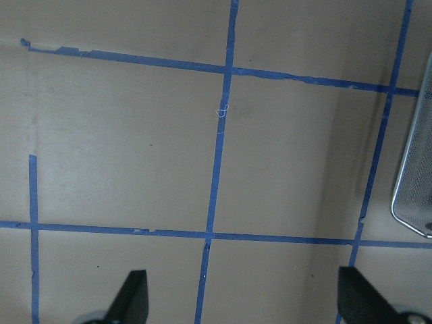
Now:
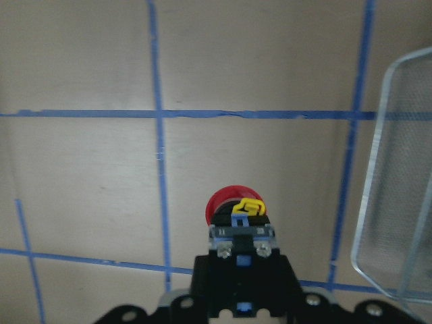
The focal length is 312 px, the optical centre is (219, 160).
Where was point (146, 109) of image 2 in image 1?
[216, 64]
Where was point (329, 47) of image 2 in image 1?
[380, 33]
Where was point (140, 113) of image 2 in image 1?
[207, 67]
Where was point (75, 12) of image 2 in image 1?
out of view
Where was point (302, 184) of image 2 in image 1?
[346, 146]
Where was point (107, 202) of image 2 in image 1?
[148, 161]
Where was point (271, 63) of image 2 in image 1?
[336, 39]
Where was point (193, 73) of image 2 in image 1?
[269, 36]
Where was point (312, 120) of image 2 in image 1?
[361, 91]
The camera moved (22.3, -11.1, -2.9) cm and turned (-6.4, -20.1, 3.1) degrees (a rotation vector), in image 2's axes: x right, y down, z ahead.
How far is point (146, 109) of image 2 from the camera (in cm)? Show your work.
In image 1: (216, 64)
Lens distortion: small
Corrected for the turn = (216, 64) rotated by (6.4, 20.1, -3.1) degrees = (325, 14)
Parallax in x = 325 − 146 = 179 px
Pixels from centre = 325 − 219 = 106 px
Depth = (focal length × move right − pixels from centre × move ahead) ÷ parallax = (312 × 22.3 − 106 × (-2.9)) ÷ 179 = (6957.6 − (-307.4)) ÷ 179 = 7265 ÷ 179 = 40.6 cm
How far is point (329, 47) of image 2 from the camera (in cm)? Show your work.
In image 1: (380, 33)
Lens distortion: small
Corrected for the turn = (380, 33) rotated by (6.4, 20.1, -3.1) degrees = (566, -76)
Parallax in x = 566 − 329 = 237 px
Pixels from centre = 566 − 219 = 347 px
Depth = (focal length × move right − pixels from centre × move ahead) ÷ parallax = (312 × 22.3 − 347 × (-2.9)) ÷ 237 = (6957.6 − (-1006.3)) ÷ 237 = 7963.9 ÷ 237 = 33.6 cm
